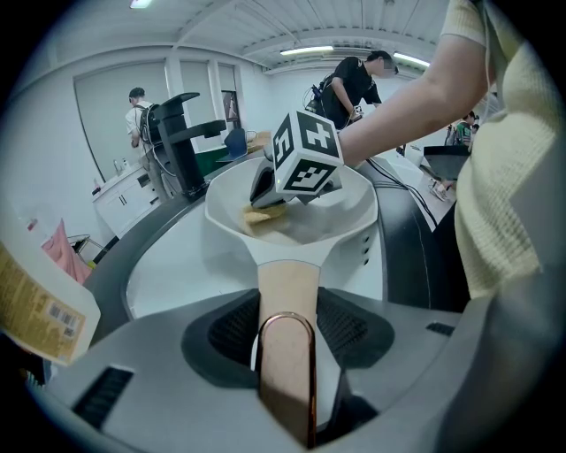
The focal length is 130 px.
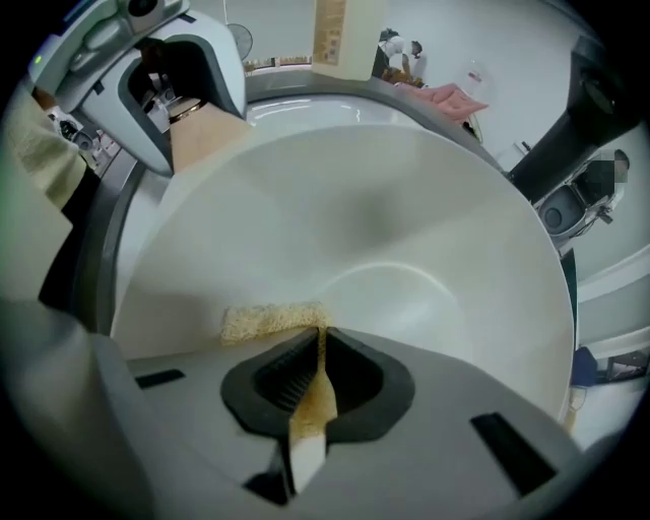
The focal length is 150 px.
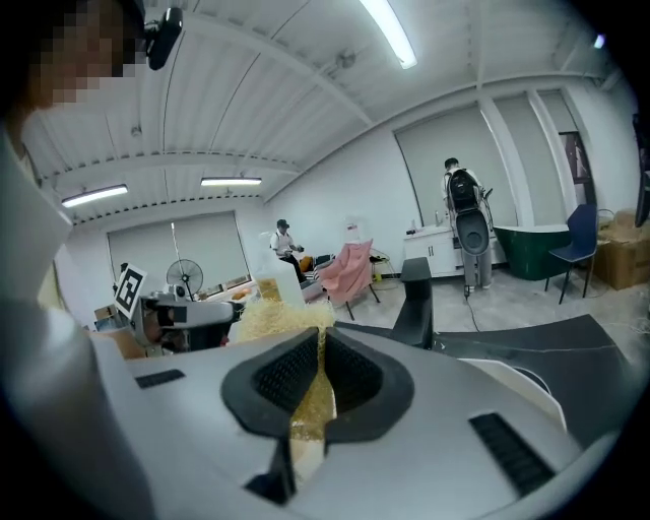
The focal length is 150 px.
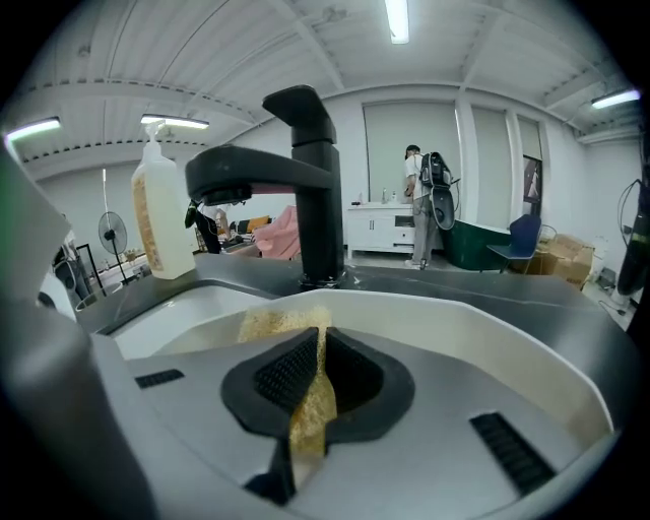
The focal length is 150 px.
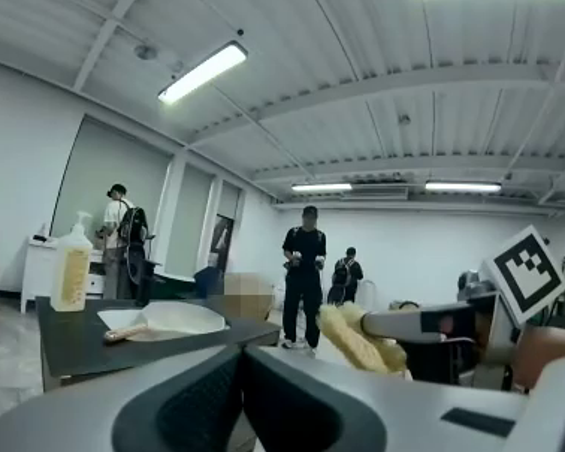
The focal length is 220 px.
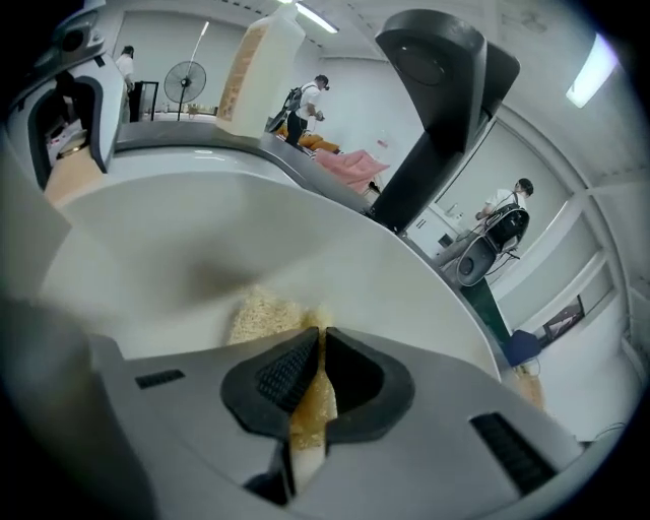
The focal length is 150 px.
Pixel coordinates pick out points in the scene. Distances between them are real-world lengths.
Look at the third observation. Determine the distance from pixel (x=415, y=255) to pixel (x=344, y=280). The distance is about 109.1 centimeters.
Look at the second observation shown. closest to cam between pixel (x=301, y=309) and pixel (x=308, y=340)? Pixel (x=308, y=340).
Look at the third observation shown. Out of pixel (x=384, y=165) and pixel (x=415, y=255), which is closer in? It looks like pixel (x=415, y=255) is nearer.
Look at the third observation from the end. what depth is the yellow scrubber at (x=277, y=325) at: I'd say 12.2 centimeters.
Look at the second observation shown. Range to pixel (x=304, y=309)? I'd say 12.4 centimeters.
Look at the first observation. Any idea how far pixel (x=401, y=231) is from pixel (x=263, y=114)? roughly 470.9 centimeters
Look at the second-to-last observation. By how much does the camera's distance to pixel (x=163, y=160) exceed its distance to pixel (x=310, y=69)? It's 140.6 centimeters farther away.
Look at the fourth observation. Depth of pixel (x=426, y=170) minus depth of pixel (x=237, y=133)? -138.5 centimeters, approximately.
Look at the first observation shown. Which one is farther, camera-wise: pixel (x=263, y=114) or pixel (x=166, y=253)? Pixel (x=263, y=114) is further.
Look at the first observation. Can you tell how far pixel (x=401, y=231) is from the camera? Approximately 15.3 centimeters.
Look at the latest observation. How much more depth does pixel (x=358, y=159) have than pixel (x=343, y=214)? The gap is 178.1 centimeters.
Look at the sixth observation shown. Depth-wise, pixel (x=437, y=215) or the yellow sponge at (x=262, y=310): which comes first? The yellow sponge at (x=262, y=310) is nearer the lens.
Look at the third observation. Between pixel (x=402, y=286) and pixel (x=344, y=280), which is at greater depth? Pixel (x=402, y=286) is more distant.
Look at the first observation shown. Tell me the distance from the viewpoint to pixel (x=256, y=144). 234.6 centimeters, roughly.
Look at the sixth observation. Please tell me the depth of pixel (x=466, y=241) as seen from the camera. It's roughly 136.7 centimeters from the lens.
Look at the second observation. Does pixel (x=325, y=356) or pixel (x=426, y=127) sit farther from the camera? Farther: pixel (x=426, y=127)
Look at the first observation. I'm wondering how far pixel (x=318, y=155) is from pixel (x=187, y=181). My estimate is 26.1 centimeters.
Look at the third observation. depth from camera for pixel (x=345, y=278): Roughly 183.7 centimeters from the viewpoint.
